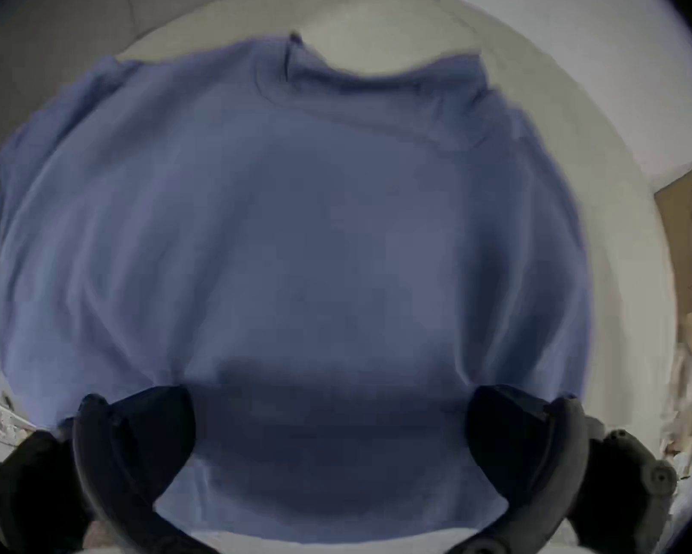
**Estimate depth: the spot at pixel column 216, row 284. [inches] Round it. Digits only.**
3

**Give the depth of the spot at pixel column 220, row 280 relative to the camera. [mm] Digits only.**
81

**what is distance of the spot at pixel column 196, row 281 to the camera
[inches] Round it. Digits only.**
3

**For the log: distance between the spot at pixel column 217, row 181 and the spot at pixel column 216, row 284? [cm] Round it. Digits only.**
4

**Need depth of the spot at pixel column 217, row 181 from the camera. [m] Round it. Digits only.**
0.09

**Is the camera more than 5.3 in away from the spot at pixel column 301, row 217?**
Nope.

